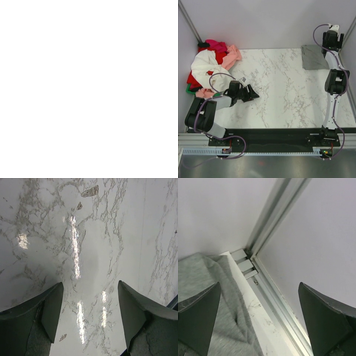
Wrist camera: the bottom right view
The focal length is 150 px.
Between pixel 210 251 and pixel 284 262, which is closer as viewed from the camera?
pixel 210 251

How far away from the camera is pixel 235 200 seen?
17.3cm

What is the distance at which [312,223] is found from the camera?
200mm

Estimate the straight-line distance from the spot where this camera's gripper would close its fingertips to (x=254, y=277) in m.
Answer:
0.176

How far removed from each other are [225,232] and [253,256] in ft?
0.397

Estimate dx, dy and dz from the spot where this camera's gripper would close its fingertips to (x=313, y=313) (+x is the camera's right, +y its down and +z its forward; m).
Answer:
(0.043, 0.014, -0.038)

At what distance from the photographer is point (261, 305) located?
0.293 m

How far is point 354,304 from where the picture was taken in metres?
0.207

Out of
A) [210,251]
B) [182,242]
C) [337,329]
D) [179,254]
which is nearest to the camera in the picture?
[337,329]

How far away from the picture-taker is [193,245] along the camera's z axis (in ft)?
0.688

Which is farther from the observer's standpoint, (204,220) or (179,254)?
(179,254)

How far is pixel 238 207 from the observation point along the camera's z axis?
190 mm

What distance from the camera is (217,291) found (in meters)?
0.137

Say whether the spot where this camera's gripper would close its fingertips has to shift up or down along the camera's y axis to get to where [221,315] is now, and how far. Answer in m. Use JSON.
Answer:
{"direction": "down", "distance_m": 0.057}

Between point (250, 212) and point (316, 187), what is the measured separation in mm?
94

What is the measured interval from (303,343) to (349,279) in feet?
0.583

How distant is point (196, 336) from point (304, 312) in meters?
0.090

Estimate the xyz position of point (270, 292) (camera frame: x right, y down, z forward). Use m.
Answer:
(0.008, 0.056, 0.321)

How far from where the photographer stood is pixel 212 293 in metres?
0.124

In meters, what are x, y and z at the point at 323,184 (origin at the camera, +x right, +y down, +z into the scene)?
(0.065, -0.094, 0.168)

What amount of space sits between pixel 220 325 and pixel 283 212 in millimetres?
201

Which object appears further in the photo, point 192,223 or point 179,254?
point 179,254

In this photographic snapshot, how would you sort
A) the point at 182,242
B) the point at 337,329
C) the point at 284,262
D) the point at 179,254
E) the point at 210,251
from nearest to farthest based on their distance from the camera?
the point at 337,329, the point at 182,242, the point at 179,254, the point at 210,251, the point at 284,262

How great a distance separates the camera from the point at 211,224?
0.623 ft

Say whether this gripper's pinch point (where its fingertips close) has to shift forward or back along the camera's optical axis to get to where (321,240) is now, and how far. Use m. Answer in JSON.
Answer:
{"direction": "forward", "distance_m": 0.052}

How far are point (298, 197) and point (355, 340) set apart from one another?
0.182 meters

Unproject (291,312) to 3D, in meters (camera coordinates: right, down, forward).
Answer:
(0.054, 0.097, 0.315)
